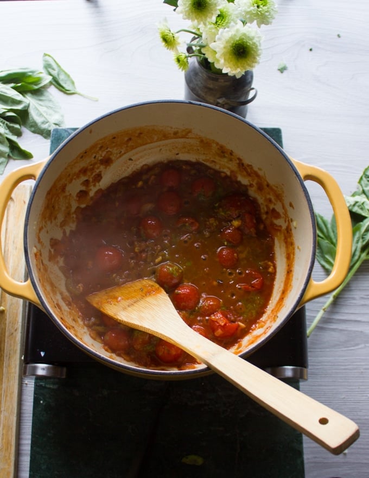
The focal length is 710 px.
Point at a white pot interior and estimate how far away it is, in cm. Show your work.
Pixel: (156, 145)
Opposite edges: (30, 201), (307, 197)
Size in the image = sqrt((307 - 30)**2 + (201 - 197)**2) = 277 px
True size ~ 26.7 cm
Depth = focal length * true size / size in the image = 710 * 26.7 / 277 = 68.4 cm
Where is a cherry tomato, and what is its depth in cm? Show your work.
Pixel: (108, 259)
Opposite edges: (96, 251), (120, 266)
Size in the image = sqrt((120 - 96)**2 + (266 - 251)**2) = 28 px
True size ~ 2.8 cm
Depth = focal length * true size / size in the image = 710 * 2.8 / 28 = 71.0 cm
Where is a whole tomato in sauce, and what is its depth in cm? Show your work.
Pixel: (167, 351)
Opposite edges: (155, 346), (180, 358)
Size in the image = sqrt((180 - 155)**2 + (358 - 346)**2) = 28 px
True size ~ 2.6 cm
Depth = focal length * true size / size in the image = 710 * 2.6 / 28 = 65.9 cm
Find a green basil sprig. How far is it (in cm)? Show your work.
Pixel: (61, 77)
Opposite edges: (42, 57), (95, 100)
Size in the image = sqrt((95 - 42)**2 + (100 - 57)**2) = 68 px
True size ~ 7.4 cm
Depth = focal length * true size / size in the image = 710 * 7.4 / 68 = 77.3 cm
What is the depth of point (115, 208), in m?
0.730
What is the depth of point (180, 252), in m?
0.714
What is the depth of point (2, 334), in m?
0.707
